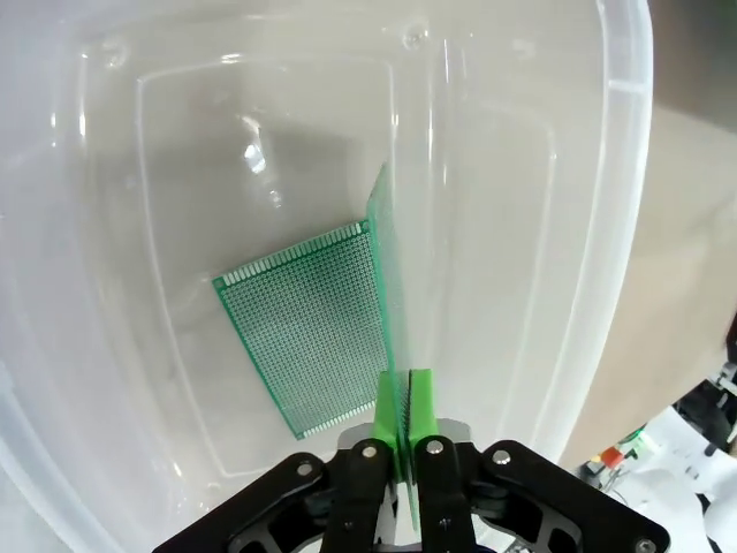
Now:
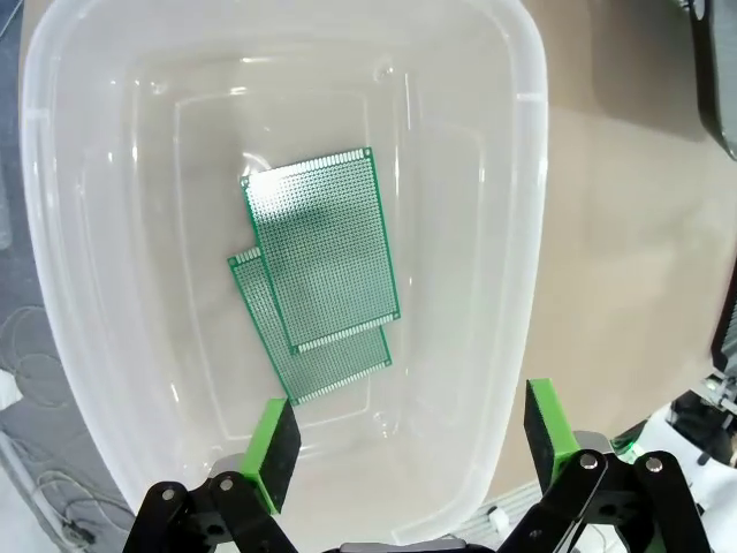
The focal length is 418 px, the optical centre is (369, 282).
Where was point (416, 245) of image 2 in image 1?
[448, 252]
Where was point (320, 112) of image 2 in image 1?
[333, 84]
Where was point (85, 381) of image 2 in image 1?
[40, 477]
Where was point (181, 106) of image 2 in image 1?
[146, 80]
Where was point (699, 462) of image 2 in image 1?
[706, 453]
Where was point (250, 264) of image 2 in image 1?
[242, 287]
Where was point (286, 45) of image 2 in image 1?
out of view
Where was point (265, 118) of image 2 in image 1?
[260, 92]
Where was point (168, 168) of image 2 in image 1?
[132, 164]
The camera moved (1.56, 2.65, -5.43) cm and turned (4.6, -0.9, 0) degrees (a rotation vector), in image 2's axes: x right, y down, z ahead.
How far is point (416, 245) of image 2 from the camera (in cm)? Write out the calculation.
In image 1: (448, 252)
Lens distortion: small
Without the rotation = (448, 252) rotated by (-4.6, 0.9, 0) degrees = (455, 286)
Shift in y = 286 - 245 = 41 px
Pixels from centre = 286 - 282 = 4 px
Depth = (focal length · move down - pixels from centre · move ahead) / shift = (418 · 2.65 - 4 · (-5.43)) / 41 = (1107.7 - (-21.72)) / 41 = 1129.42 / 41 = 27.5 cm
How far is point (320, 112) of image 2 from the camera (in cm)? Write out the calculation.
In image 1: (333, 84)
Lens distortion: too large to triangulate
Estimated depth ≈ 23.1 cm
